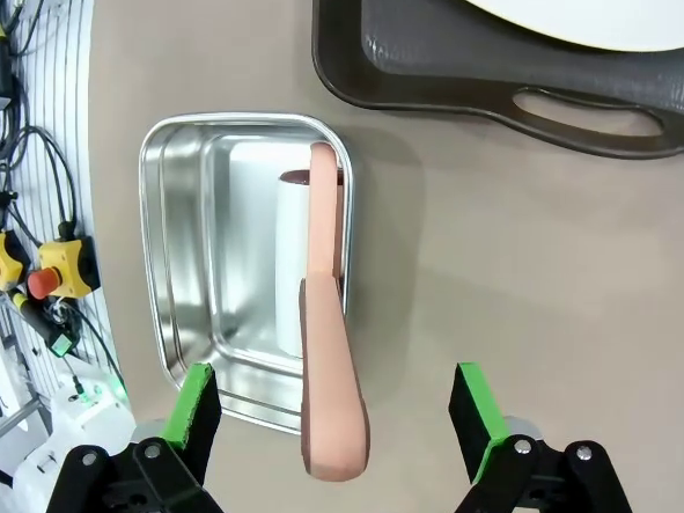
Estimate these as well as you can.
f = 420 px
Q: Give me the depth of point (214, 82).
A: The depth is 25.1cm.
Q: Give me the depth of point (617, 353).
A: The depth is 21.9cm.
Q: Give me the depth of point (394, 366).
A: The depth is 27.0cm.
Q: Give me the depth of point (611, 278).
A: The depth is 20.9cm.
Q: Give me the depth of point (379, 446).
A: The depth is 29.5cm.
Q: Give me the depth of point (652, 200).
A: The depth is 18.9cm.
